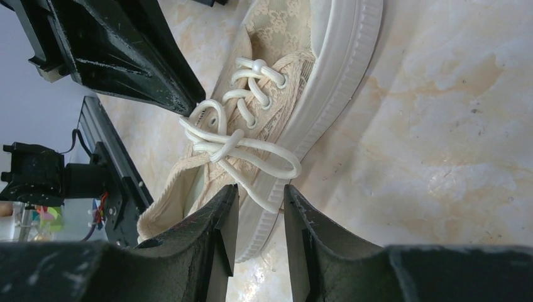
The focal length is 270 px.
Gripper fingertips — closer to the knot located at (237, 135) or the light cream canvas sneaker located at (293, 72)? Format: JSON

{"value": "knot"}

how far ahead along the gripper direction is the sole
Report lengths in metres. Format: JSON

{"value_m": 0.077}

Sideways, where's the sole compared to the fingertips? Report lengths in metres. Format: JSON Use signs: + is left.

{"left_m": -0.055}

